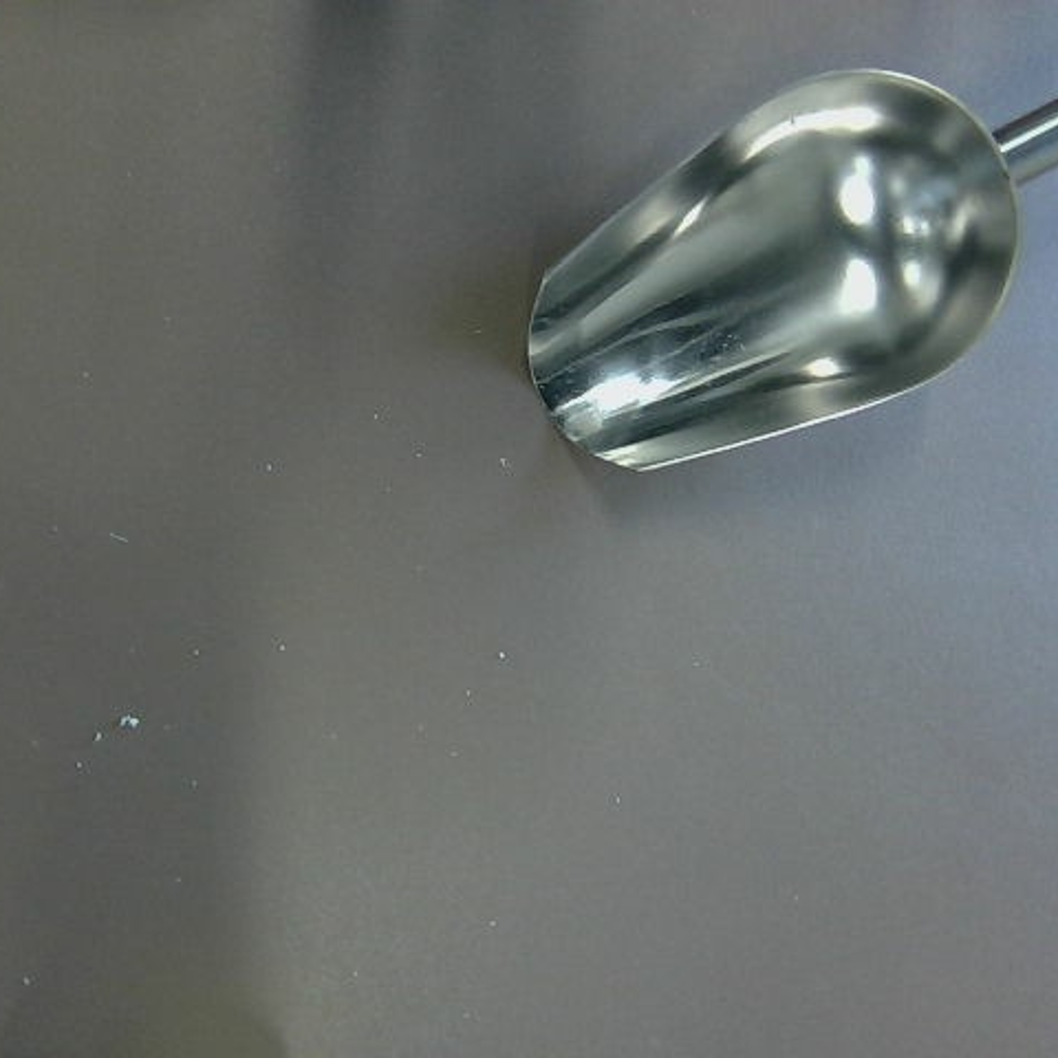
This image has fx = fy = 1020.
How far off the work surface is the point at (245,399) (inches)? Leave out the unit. 0.0
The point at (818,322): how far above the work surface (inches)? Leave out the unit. 1.0
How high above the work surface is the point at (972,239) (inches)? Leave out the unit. 1.4
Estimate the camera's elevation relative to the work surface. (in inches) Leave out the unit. 12.8
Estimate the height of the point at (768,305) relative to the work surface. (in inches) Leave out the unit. 1.0
